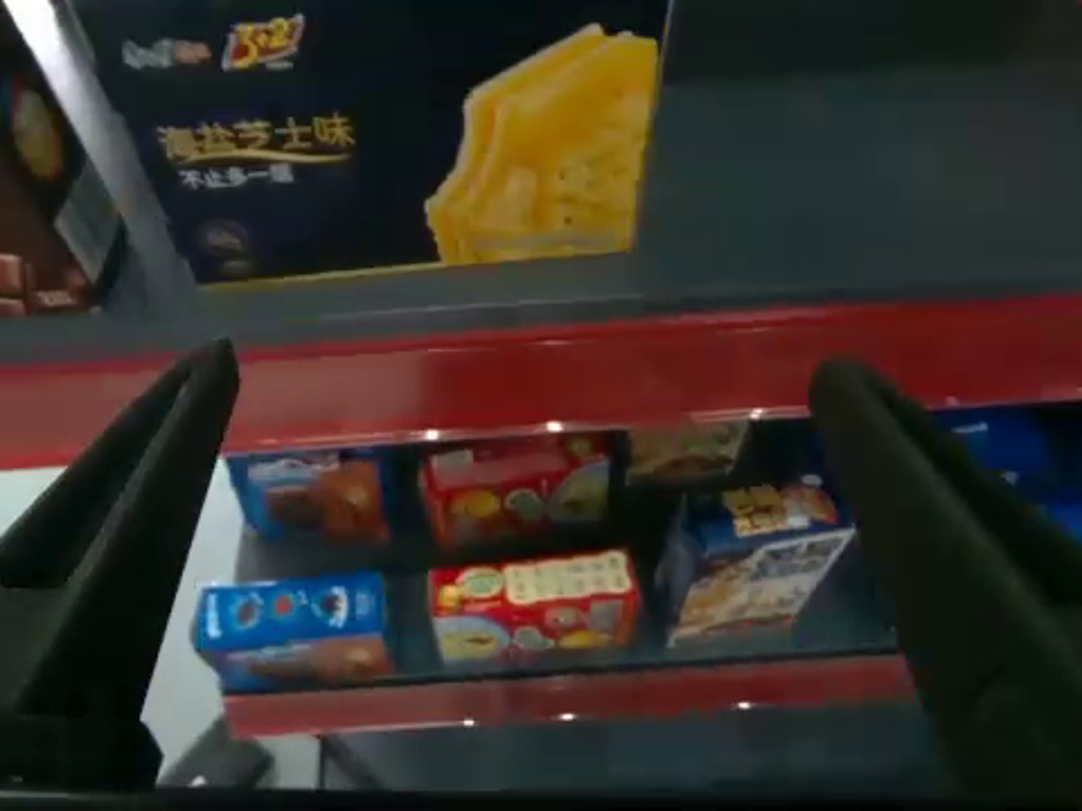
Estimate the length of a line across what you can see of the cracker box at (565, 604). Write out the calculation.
True size ≈ 13.2 cm
Edge pixels: (434, 619), (638, 597)
Size in pixels = √((638 - 434)² + (619 - 597)²) = 205 px
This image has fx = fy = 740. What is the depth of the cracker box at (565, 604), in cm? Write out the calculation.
Depth = focal length × true size / size in pixels = 740 × 13.2 / 205 = 47.6 cm
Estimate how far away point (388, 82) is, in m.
0.153
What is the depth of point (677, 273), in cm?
20.7
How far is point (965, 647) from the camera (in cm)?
8.6
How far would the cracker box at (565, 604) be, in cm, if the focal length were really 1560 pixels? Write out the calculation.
Depth = focal length × true size / size in pixels = 1560 × 13.2 / 205 = 100.4 cm
